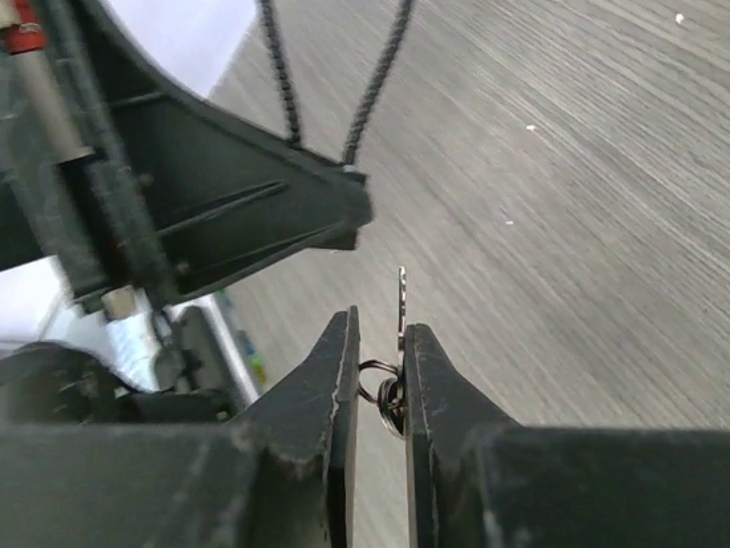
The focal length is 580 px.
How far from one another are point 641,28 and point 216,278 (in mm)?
200

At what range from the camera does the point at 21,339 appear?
657 mm

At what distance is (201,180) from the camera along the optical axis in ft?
0.61

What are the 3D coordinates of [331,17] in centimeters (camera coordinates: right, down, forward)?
(-2.2, -17.0, 38.1)

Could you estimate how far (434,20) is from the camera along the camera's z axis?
1.039ft

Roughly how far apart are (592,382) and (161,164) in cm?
17.8

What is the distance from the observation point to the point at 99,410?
0.959ft

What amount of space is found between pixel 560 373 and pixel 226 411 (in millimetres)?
220

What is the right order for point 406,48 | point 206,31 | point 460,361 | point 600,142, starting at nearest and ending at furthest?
point 600,142
point 460,361
point 406,48
point 206,31

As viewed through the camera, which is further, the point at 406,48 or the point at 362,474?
the point at 406,48

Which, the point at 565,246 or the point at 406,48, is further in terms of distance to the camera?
the point at 406,48

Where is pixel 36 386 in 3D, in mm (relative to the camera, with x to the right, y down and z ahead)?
(-158, 54, 284)

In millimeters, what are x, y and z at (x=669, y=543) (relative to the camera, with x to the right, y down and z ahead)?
(16, 14, 30)

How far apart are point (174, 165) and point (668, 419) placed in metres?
0.19

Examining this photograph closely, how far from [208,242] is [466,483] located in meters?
0.16

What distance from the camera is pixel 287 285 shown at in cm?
36.9

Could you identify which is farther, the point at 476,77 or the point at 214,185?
the point at 476,77

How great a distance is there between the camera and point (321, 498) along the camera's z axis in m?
0.06

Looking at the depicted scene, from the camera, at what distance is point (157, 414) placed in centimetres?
32.8

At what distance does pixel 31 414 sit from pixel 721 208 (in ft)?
1.01

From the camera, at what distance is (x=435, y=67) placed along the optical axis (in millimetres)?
311

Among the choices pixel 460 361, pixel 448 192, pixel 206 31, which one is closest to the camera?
pixel 460 361

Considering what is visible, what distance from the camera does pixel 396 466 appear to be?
0.29 metres
